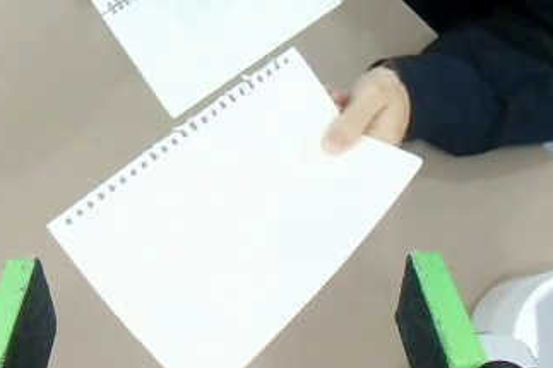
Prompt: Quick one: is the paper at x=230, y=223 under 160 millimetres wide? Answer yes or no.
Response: No

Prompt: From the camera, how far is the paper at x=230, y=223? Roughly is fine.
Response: 0.58 metres

